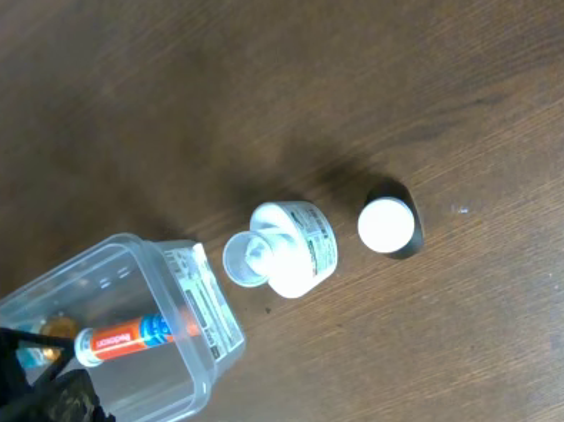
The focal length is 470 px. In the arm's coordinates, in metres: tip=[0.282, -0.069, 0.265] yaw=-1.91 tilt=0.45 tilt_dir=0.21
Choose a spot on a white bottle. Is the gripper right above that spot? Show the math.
White bottle: pixel (282, 255)
Where the gripper would land: (405, 255)
Error right in the picture ~ -0.065 m
Error up in the picture ~ 0.009 m
Picture right, in the arm's axes = (cos(yaw), sin(yaw)) = (cos(-1.91), sin(-1.91)) = (-0.333, -0.943)
Picture up, in the arm's axes = (-sin(yaw), cos(yaw)) = (0.943, -0.333)
Move = error right * picture right + error up * picture up = -0.065 * (-0.333, -0.943) + 0.009 * (0.943, -0.333) = (0.030, 0.058) m
New position = tip + move = (0.282, -0.069) + (0.030, 0.058) = (0.312, -0.011) m
Length of the move = sqrt(0.030**2 + 0.058**2) = 0.065 m
Lined up (within 0.02 m)? 0.065 >= 0.02, so no
